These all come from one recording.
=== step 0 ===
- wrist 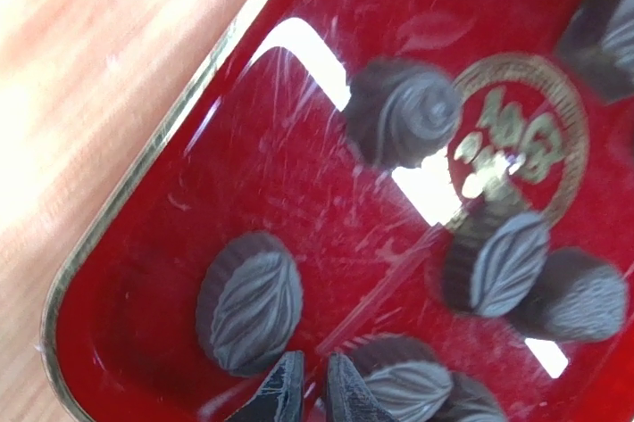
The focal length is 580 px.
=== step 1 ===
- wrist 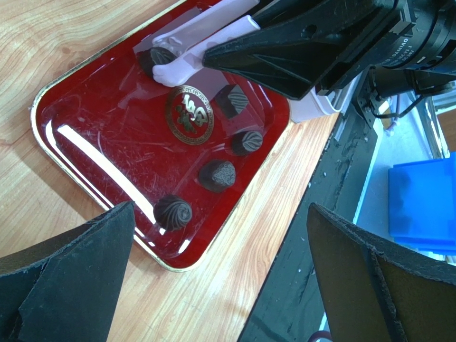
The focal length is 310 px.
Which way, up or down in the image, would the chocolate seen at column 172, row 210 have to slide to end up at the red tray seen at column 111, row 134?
Up
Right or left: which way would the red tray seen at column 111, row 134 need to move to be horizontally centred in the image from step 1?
Right
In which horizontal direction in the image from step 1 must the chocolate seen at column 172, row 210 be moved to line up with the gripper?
Right
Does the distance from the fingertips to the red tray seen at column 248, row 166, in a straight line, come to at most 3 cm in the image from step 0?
No
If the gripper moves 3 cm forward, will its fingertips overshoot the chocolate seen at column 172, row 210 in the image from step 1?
No
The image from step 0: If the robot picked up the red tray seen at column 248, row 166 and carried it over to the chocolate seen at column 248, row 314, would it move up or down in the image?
Down
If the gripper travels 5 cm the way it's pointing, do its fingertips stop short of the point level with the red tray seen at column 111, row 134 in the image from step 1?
Yes
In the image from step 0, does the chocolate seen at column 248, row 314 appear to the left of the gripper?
Yes
